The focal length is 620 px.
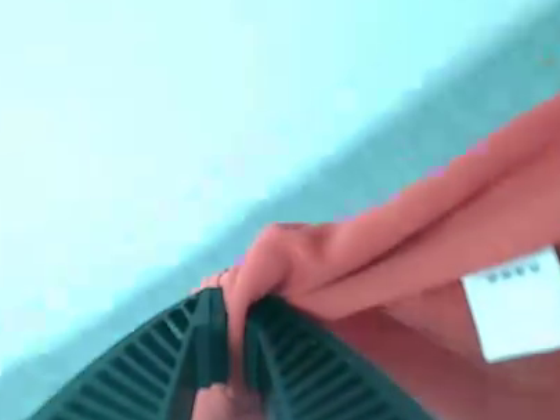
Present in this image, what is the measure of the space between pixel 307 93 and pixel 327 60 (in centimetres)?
3.4

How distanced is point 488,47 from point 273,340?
482 mm

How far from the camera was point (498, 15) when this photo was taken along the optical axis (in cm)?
52.7

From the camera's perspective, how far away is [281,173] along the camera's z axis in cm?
58.2

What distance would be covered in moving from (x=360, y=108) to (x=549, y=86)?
15.5 cm

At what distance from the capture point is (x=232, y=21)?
50.9cm

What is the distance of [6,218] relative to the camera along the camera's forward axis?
1.952 ft

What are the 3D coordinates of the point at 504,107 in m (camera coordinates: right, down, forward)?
(0.176, -0.081, 0.494)

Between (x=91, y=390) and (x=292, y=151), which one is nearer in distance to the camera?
(x=91, y=390)

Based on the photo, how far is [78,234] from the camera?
613mm

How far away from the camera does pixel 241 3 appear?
500 mm

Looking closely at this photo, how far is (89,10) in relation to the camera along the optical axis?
486 millimetres

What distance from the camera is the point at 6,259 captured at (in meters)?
0.62

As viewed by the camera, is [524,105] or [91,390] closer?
[91,390]

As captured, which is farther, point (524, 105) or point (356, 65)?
point (356, 65)

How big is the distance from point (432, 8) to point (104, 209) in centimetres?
34.8

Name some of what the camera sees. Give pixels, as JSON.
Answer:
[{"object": "white tag", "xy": [523, 303]}]

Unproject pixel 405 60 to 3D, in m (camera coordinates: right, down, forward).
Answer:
(0.109, -0.130, 0.542)
